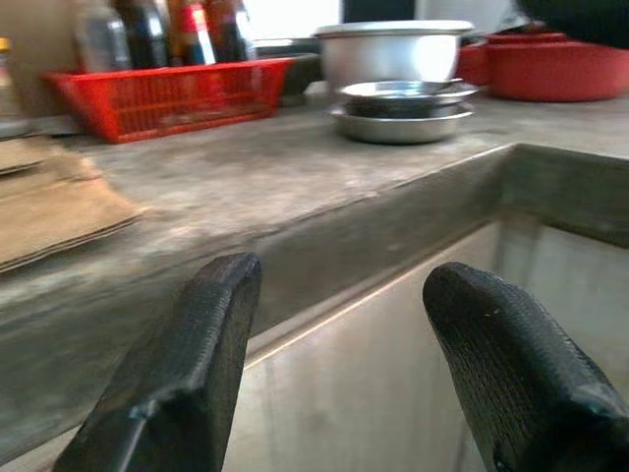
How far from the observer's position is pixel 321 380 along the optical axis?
13.36 inches

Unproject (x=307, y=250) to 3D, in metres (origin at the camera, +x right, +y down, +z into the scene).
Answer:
(-0.009, 0.011, 0.275)

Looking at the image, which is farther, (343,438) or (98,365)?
(343,438)

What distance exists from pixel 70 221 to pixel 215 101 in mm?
356

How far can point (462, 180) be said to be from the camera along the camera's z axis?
38.2cm

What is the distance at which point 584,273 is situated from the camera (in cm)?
44.0

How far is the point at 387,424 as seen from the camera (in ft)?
1.490

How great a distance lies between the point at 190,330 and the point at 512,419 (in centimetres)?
5.4

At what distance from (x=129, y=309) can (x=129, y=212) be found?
0.065 metres

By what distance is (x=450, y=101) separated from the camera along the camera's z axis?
423 mm

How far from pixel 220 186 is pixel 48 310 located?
0.170 meters

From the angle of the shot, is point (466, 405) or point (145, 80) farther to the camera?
point (145, 80)

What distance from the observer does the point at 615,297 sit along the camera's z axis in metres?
0.425

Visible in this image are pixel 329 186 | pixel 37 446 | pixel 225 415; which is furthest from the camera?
pixel 329 186

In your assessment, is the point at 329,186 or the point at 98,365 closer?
the point at 98,365

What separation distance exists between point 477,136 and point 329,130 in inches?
7.14

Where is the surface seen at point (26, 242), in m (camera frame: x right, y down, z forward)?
(-0.165, 0.005, 0.222)

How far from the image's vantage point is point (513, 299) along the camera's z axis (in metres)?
0.073

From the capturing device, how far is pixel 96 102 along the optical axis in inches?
17.98

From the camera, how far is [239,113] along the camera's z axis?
59.3 cm

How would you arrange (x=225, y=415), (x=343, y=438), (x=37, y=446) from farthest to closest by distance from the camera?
1. (x=343, y=438)
2. (x=37, y=446)
3. (x=225, y=415)

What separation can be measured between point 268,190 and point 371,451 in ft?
1.085

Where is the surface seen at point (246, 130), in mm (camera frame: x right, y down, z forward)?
(-100, -141, 540)
